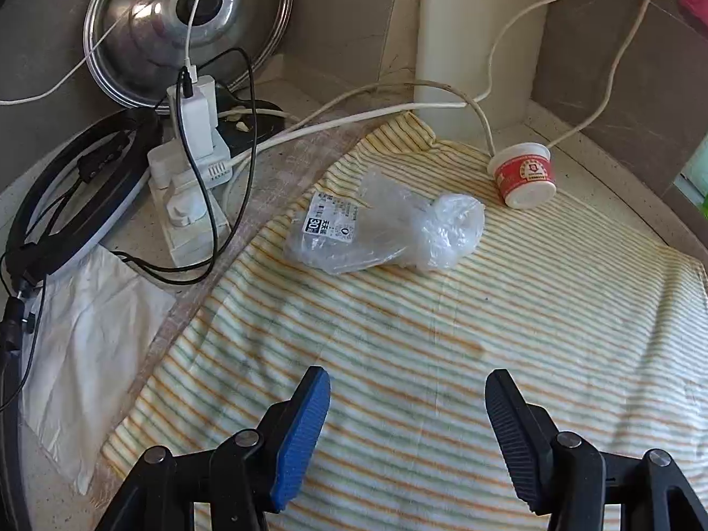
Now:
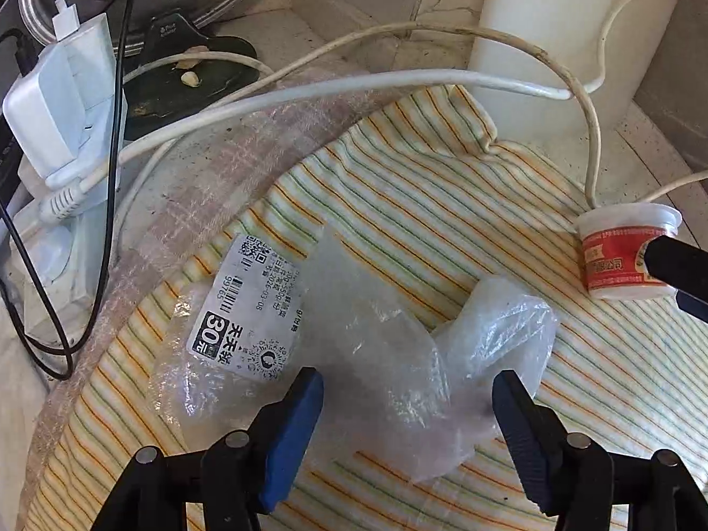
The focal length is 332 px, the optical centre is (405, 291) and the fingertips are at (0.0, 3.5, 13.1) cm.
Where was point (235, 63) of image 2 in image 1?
[269, 115]
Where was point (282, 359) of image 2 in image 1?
[352, 231]
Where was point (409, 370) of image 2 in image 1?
[422, 213]
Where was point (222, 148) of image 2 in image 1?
[285, 160]
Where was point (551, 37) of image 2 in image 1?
[455, 73]
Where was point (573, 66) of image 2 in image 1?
[468, 87]
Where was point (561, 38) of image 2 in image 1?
[462, 72]
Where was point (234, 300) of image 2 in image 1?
[321, 213]
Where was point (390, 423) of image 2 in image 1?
[417, 235]
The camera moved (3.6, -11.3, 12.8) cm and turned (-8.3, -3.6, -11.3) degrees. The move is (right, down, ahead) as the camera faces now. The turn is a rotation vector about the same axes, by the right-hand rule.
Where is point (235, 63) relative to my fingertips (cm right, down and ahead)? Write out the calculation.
In image 1: (269, 115)
Lens distortion: too large to triangulate
Depth ≈ 18.1 cm
Right of the camera ≈ -12.9 cm
Down from the camera ≈ -17.2 cm
From the fingertips = (right, down, depth) - fingertips = (-12.9, -17.2, 18.1) - (0.0, 3.5, 13.1) = (-12.9, -20.7, 5.0) cm
Between the fingers? no
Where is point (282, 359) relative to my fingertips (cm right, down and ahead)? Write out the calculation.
In image 1: (352, 231)
Lens distortion: small
With the camera's turn undone = (352, 231) rotated by (8.3, 3.6, 11.3) degrees = (389, 173)
Shift in y = 173 - 359 = -186 px
Pixels from centre = 173 - 291 = -118 px
Depth = (focal length × move down - pixels from centre × move ahead) / shift = (332 × (-11.3) - (-118) × 12.8) / (-186) = (-3751.6 - (-1510.4)) / (-186) = -2241.2 / (-186) = 12.0 cm
Right of the camera ≈ -4.7 cm
Down from the camera ≈ 2.6 cm
From the fingertips = (right, down, depth) - fingertips = (-4.7, 2.6, 12.0) - (0.0, 3.5, 13.1) = (-4.7, -0.9, -1.1) cm
Between the fingers? maybe
